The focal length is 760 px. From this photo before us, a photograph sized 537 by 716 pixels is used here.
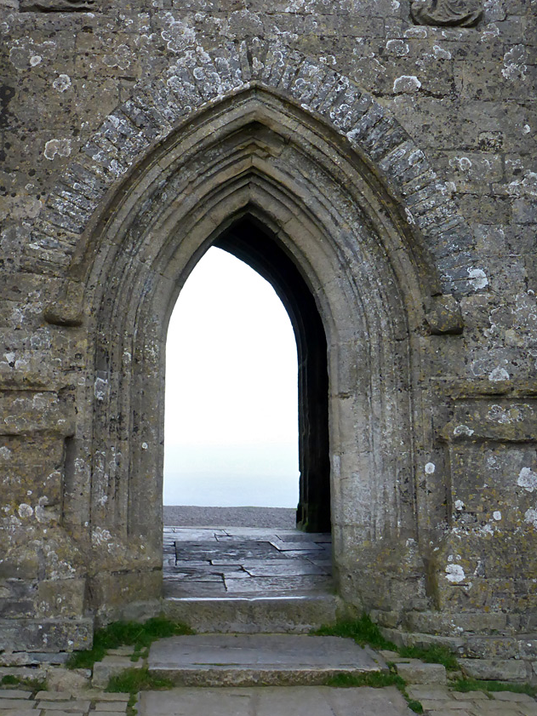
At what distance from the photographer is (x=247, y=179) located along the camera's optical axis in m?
4.90

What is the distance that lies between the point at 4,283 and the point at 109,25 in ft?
5.80

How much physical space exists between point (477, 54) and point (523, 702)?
381 centimetres

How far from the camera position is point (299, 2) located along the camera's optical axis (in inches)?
188

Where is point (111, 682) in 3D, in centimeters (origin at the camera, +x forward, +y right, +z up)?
(387, -79, -163)

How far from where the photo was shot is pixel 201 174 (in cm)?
471

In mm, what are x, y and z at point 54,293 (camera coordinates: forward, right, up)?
(4362, -1243, 377)

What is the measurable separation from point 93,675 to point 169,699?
0.44 metres

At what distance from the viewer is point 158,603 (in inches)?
177

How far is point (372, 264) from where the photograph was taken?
15.7 feet

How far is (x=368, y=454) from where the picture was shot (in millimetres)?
4704

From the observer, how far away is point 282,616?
4571 mm

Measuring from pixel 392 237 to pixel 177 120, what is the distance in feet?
4.92

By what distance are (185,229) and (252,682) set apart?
2.65m

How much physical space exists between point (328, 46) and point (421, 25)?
657 millimetres

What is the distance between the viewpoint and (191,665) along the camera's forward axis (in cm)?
397

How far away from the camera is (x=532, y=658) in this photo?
4285 mm

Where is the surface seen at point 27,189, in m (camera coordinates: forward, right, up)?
(4.43, -1.44, 1.00)
